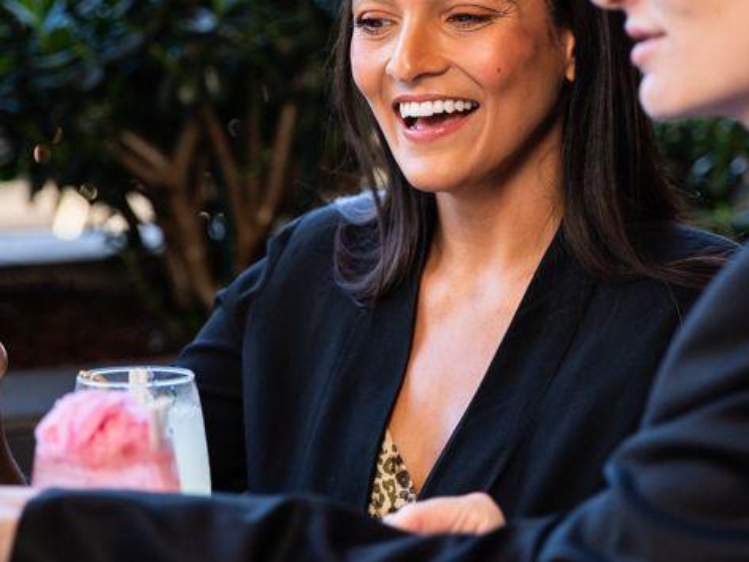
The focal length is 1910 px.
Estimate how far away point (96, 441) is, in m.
1.377
